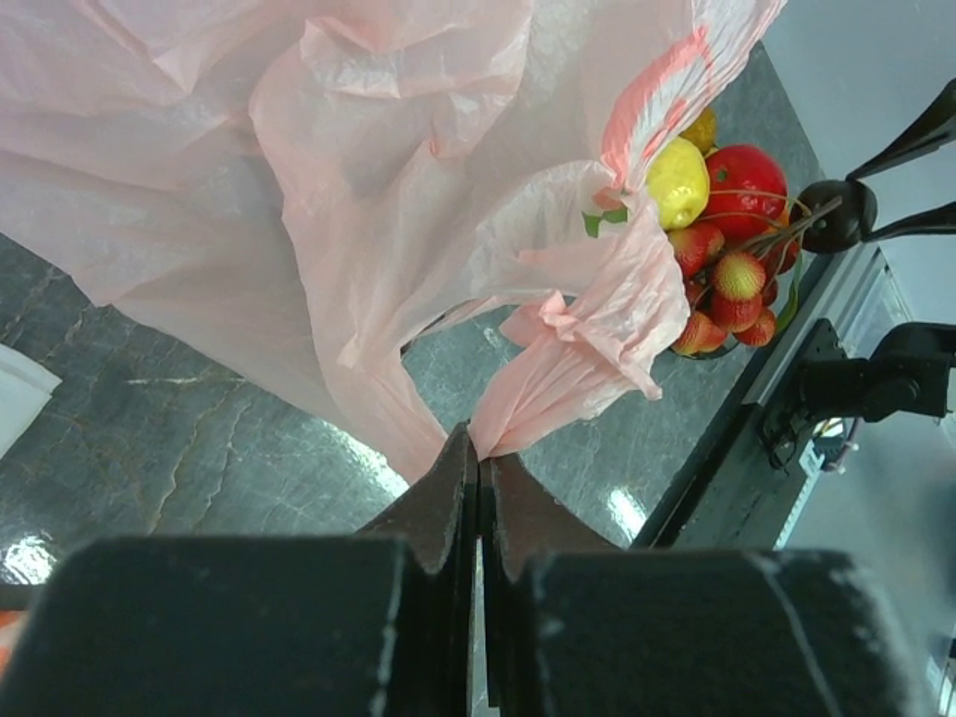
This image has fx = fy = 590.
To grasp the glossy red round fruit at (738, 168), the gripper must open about 56mm.
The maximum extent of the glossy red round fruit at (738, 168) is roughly 79mm.
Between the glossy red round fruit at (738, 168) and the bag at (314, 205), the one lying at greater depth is the glossy red round fruit.
